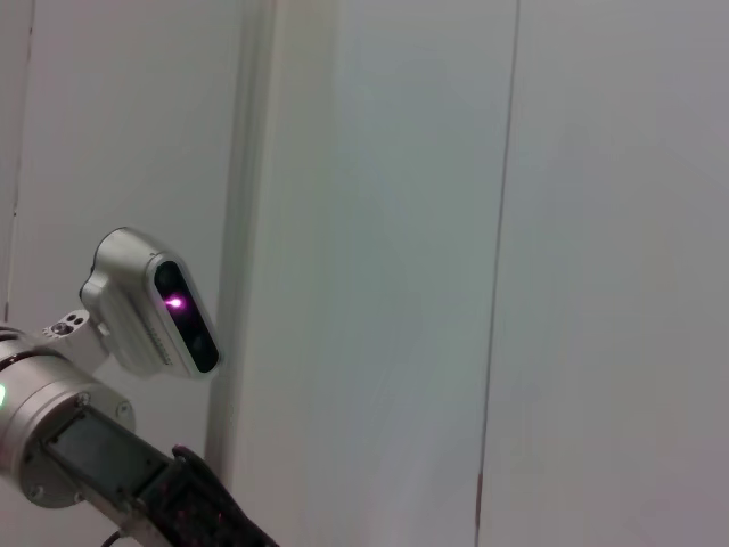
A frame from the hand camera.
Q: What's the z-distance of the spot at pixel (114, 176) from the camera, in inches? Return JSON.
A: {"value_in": 51.5}
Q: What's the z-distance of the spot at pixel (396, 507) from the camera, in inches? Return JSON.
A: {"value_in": 27.3}
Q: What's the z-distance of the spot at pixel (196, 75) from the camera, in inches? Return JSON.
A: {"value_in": 52.4}
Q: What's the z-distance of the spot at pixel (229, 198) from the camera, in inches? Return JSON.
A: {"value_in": 53.4}
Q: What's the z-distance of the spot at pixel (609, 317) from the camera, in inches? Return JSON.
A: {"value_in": 18.6}
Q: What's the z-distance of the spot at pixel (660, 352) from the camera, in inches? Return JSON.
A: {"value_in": 17.2}
